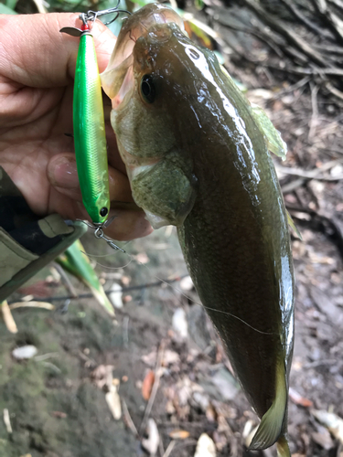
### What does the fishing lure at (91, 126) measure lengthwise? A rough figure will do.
It's 9 centimeters long.

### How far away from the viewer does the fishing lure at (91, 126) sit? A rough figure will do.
I'd say 17 centimeters.

